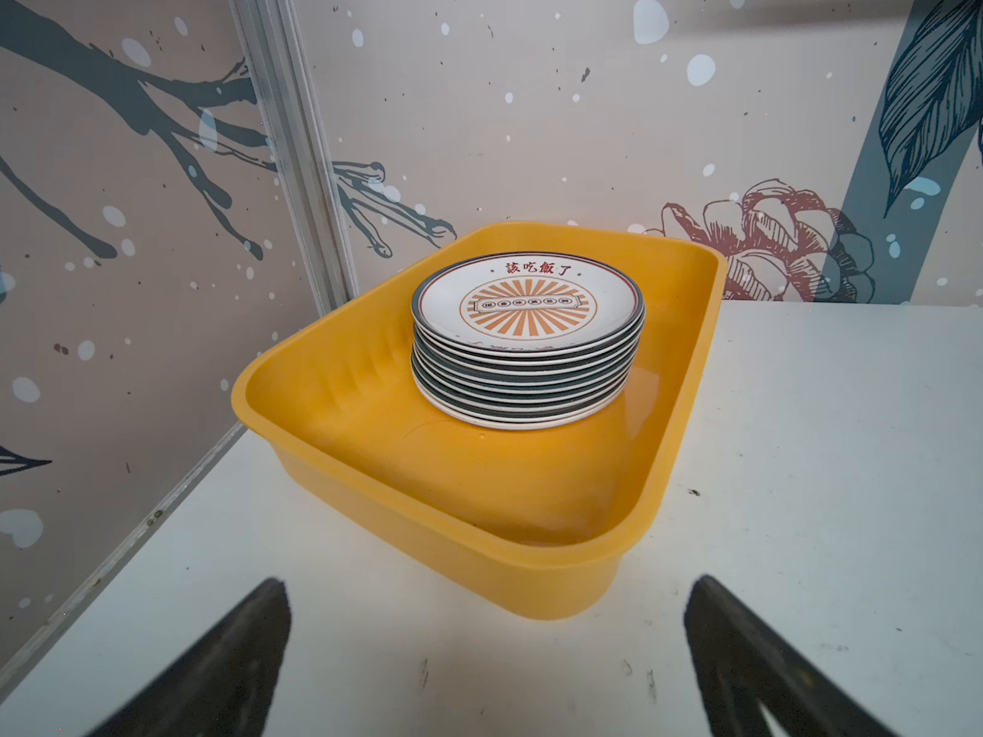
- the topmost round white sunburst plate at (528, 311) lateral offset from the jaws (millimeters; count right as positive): 38
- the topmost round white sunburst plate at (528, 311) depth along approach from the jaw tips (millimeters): 254
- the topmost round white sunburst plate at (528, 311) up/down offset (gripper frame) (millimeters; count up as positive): -30
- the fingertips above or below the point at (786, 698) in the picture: above
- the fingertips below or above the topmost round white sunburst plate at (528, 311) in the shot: below
